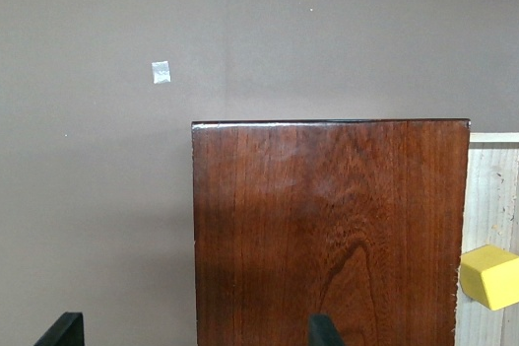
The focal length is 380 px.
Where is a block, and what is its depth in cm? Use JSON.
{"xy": [494, 275], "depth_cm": 41.2}
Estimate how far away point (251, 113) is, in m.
0.556
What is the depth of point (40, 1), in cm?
53.5
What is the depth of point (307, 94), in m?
0.552
